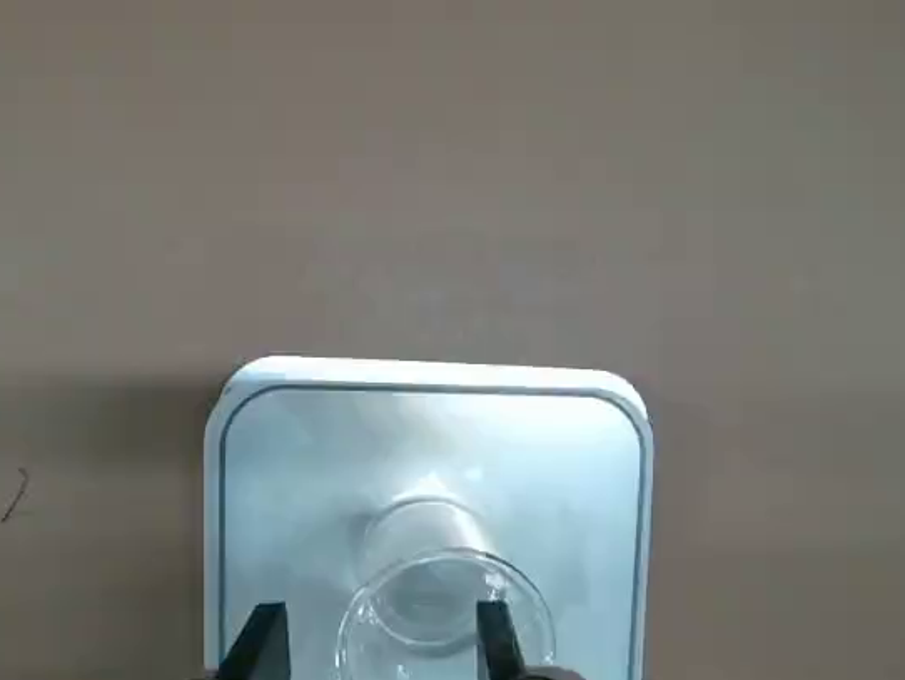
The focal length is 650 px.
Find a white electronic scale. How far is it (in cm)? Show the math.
Pixel: (278, 448)
Edge pixels: (204, 577), (647, 577)
Size in the image = 647 - 204 = 443 px
Physical size: about 14.2 cm
Depth = focal length * physical size / size in the image = 650 * 14.2 / 443 = 20.8 cm
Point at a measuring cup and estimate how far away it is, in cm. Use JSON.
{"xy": [444, 650], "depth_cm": 20.6}
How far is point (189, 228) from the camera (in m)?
0.227
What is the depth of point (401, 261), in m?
0.233
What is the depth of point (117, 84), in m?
0.222
